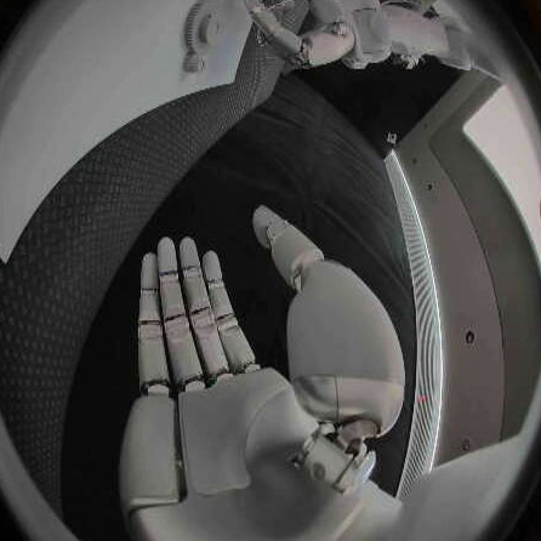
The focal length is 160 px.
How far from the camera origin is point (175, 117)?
0.508ft

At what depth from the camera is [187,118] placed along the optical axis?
18.1 cm

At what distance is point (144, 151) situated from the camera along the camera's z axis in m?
0.136

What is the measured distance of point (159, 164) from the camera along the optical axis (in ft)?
0.582

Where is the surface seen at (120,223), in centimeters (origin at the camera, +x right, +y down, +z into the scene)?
(-18.8, -4.9, 14.9)

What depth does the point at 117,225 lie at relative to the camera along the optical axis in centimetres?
14.4

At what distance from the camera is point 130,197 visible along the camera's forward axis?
14.7 centimetres

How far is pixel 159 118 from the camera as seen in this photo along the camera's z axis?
5.10 inches

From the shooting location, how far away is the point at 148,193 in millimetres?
184

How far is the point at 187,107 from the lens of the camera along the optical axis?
0.166 m

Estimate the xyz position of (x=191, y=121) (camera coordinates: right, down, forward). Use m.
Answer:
(-0.121, -0.187, 0.196)
